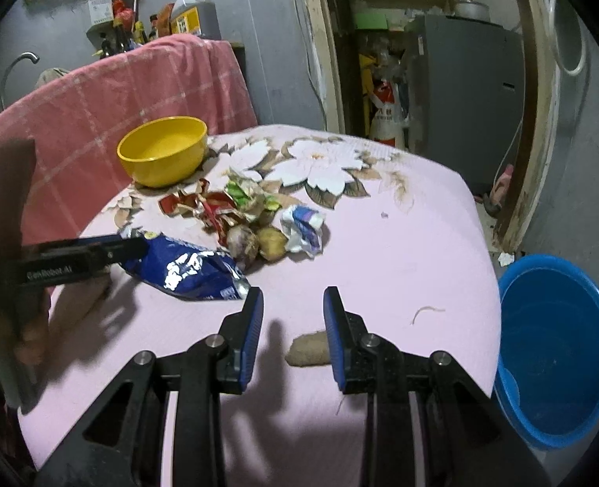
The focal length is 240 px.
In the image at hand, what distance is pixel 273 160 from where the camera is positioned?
0.918ft

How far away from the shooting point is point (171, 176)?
0.899 feet

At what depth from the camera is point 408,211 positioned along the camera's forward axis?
197 millimetres

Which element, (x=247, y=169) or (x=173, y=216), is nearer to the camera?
(x=173, y=216)

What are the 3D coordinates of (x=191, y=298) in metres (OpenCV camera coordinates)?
(-0.078, 0.041, 0.160)

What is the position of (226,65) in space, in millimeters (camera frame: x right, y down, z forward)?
(-176, -434, 451)

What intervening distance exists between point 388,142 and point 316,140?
1.335m

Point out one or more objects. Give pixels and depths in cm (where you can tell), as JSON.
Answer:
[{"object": "blue-and-white crumpled packet", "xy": [303, 229], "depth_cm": 18.3}, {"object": "blue plastic tub", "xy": [553, 339]}, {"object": "round yellow bowl", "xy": [164, 150]}, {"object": "pink flower-printed tablecloth", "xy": [392, 237], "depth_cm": 18.1}, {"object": "pink checked cloth", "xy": [111, 96], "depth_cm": 23.6}]

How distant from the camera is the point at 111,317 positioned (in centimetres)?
14.5

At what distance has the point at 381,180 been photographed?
0.745 ft

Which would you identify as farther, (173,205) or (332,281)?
(173,205)

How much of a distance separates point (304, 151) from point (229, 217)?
145 millimetres

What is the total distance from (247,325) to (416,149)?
1.337m

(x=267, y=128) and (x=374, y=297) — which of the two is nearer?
(x=374, y=297)

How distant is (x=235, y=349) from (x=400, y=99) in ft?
5.299

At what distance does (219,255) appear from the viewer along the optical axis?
167 millimetres

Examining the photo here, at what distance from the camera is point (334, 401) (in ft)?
0.340

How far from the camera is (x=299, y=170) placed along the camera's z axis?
258mm
